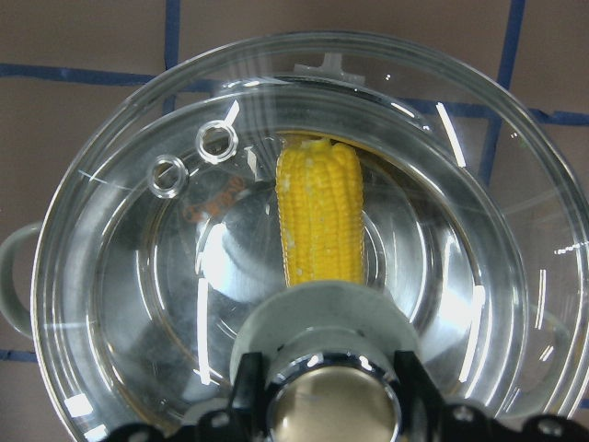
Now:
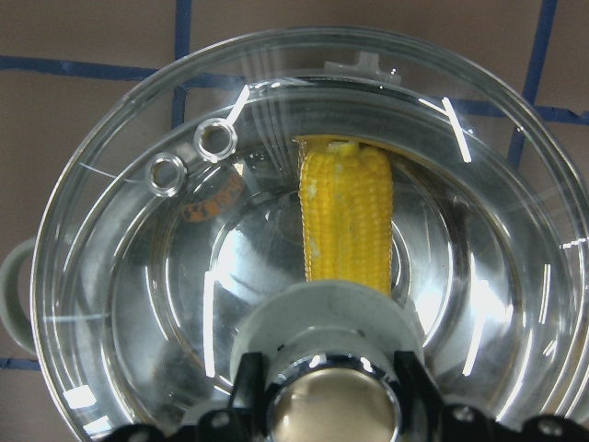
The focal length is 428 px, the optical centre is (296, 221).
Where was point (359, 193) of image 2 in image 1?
[329, 186]
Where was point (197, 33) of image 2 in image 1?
[185, 41]
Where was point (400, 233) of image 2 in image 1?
[377, 227]
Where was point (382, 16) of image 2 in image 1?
[359, 23]
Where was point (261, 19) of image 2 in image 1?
[245, 28]
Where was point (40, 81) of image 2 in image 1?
[40, 87]
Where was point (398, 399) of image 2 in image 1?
on the gripper
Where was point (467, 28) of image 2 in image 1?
[440, 33]
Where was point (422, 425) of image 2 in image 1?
on the gripper
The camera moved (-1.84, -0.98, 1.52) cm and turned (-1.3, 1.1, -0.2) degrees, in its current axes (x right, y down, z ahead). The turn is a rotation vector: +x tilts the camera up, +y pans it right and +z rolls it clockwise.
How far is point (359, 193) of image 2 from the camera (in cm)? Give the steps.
Match in image 1: (329, 186)
Lens distortion: small
Without the rotation = (329, 186) rotated by (1.3, -1.1, 0.2) degrees = (321, 176)
Disparity in x = 321 − 359 = -38 px
Pixels from centre = 321 − 296 = 25 px
Depth = (focal length × move right − pixels from centre × move ahead) / disparity = (428 × (-1.84) − 25 × 1.52) / (-38) = (-787.52 − 38) / (-38) = -825.52 / (-38) = 21.7 cm
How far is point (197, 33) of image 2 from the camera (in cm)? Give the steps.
Match in image 1: (185, 41)
Lens distortion: small
Without the rotation = (185, 41) rotated by (1.3, -1.1, 0.2) degrees = (176, 28)
Disparity in x = 176 − 197 = -21 px
Pixels from centre = 176 − 296 = -120 px
Depth = (focal length × move right − pixels from centre × move ahead) / disparity = (428 × (-1.84) − (-120) × 1.52) / (-21) = (-787.52 − (-182.4)) / (-21) = -605.12 / (-21) = 28.8 cm
